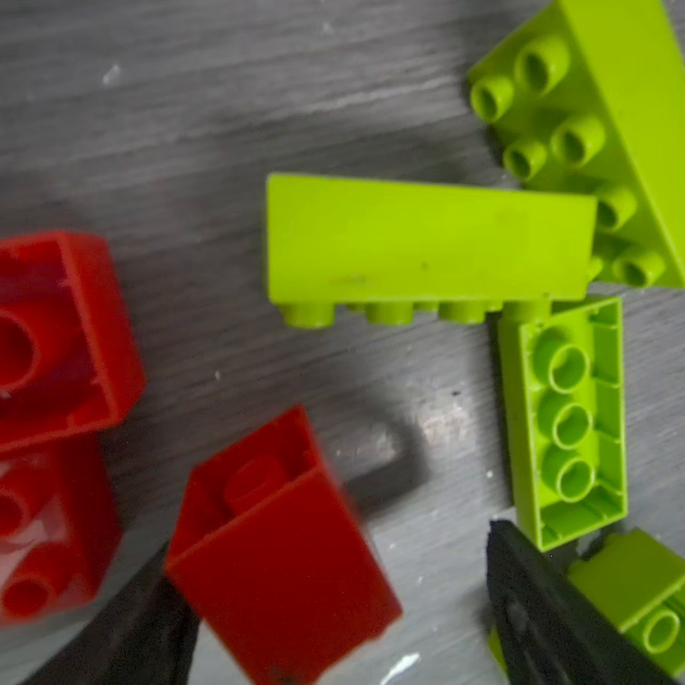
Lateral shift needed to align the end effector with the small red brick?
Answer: 1.0 centimeters left.
